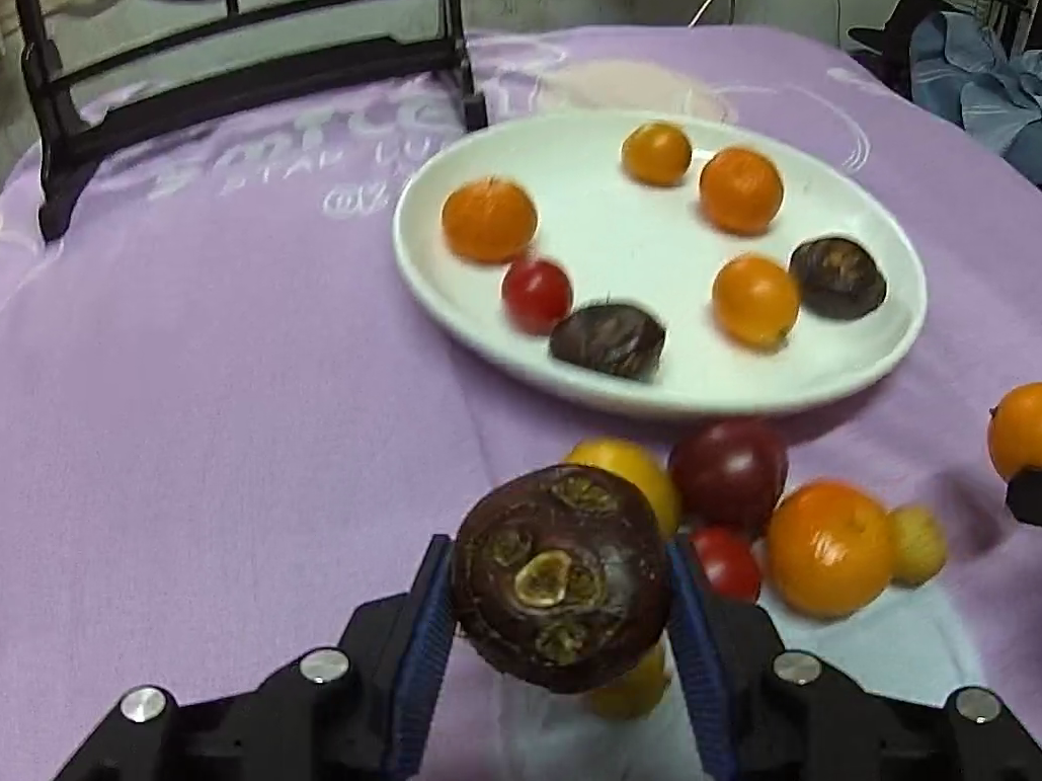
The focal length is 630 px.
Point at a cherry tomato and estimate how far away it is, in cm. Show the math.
Location: (538, 294)
Edge pixels: (511, 320), (559, 267)
Span in pixels = sqrt((559 - 511)^2 + (320 - 267)^2) = 72 px
Real span: about 2.8 cm
Distance from the camera = focal length * real span / span in pixels = 630 * 2.8 / 72 = 24.5 cm
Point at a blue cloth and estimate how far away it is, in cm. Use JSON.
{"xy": [1039, 110], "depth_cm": 77.0}
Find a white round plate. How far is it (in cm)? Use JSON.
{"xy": [634, 243], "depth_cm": 30.7}
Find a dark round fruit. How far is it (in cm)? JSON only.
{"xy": [560, 568], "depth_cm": 10.5}
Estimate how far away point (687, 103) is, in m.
0.426
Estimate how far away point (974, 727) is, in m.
0.058
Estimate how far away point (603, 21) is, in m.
1.025
